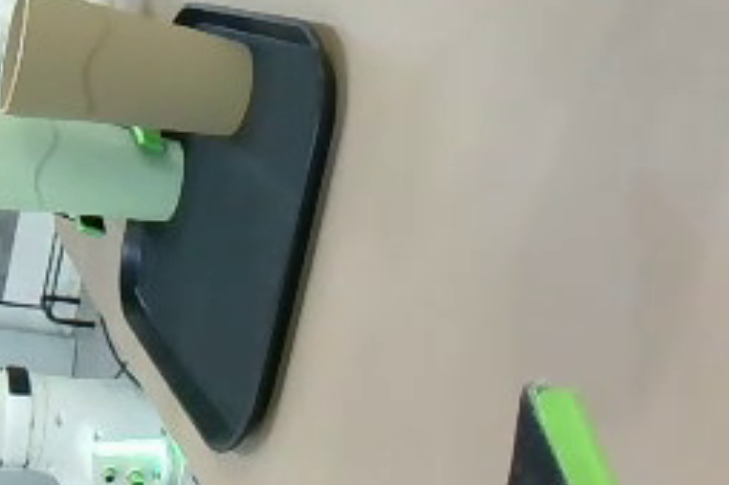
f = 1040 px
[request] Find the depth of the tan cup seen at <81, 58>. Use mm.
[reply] 639mm
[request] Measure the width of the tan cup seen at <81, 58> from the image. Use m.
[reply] 0.070m
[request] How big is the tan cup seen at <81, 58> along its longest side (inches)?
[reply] 6.4in
